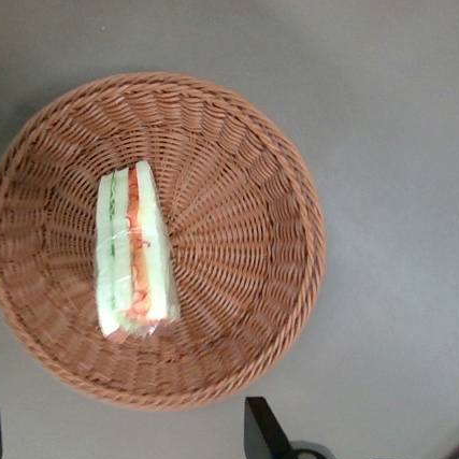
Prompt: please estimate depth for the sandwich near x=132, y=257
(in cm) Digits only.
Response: 31.4

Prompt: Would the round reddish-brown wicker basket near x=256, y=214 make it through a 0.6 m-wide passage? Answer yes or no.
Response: yes

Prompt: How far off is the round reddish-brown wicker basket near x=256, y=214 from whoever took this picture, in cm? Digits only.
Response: 38.8

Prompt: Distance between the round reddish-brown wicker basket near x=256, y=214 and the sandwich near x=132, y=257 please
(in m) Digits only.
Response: 0.135

